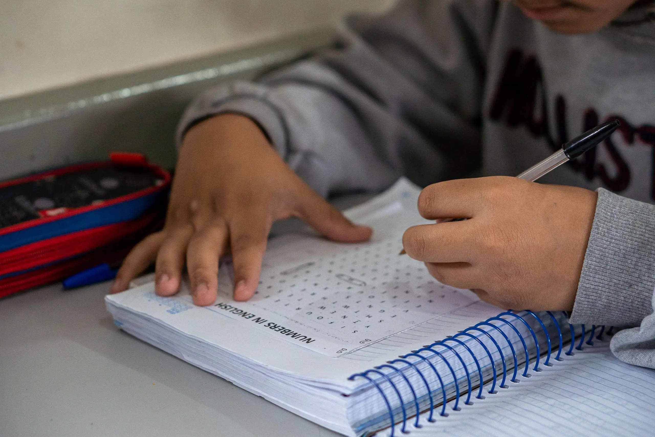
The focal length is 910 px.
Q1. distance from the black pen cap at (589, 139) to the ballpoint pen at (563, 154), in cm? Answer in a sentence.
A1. In the real scene, the black pen cap at (589, 139) and the ballpoint pen at (563, 154) are separated by 1.5cm, point to point.

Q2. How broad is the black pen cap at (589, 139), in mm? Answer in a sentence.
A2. The black pen cap at (589, 139) is approximately 8mm in width.

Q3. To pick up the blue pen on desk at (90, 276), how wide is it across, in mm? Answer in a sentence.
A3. A gripper closing on the blue pen on desk at (90, 276) needs an opening of about 9mm.

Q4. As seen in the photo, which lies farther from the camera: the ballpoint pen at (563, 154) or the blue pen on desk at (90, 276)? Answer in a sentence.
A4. Of the ballpoint pen at (563, 154) and the blue pen on desk at (90, 276), the one farther from the camera is the blue pen on desk.

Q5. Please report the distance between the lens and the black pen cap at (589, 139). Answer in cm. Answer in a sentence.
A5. The estimated depth of the black pen cap at (589, 139) from the camera is 46.4cm.

